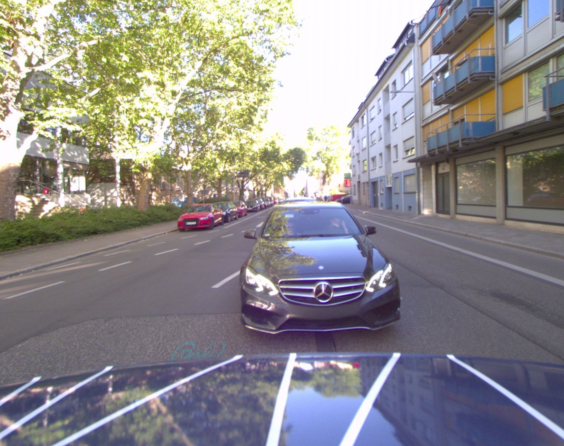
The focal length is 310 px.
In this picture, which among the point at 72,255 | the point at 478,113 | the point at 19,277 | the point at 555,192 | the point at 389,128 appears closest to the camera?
the point at 19,277

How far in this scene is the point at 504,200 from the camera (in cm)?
1242

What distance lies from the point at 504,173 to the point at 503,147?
42.7 inches

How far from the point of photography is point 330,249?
4.22m

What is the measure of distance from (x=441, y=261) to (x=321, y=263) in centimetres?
532

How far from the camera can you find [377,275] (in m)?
3.34

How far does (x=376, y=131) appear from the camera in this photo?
32.3 m

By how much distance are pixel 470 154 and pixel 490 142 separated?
2618mm

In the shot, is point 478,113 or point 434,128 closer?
point 478,113

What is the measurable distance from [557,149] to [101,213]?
64.7 ft

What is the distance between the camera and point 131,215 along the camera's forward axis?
17879mm

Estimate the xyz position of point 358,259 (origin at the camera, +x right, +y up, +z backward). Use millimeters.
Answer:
(948, -440, -3769)

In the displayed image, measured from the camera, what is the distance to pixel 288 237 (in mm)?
5342

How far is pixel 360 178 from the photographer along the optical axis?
139ft

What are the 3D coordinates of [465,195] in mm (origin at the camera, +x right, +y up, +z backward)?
(10088, 1530, -16317)

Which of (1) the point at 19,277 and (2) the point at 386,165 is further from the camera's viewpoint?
(2) the point at 386,165

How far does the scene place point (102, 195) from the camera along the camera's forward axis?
41.7 meters

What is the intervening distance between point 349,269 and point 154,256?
8.08 meters

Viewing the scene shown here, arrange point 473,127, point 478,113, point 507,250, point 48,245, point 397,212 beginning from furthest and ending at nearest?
point 397,212 > point 478,113 > point 473,127 > point 48,245 > point 507,250

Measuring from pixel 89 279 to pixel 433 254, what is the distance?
8.77m

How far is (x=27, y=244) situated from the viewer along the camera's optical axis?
34.2ft

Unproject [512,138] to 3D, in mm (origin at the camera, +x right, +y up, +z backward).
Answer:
(8275, 3037, -10410)
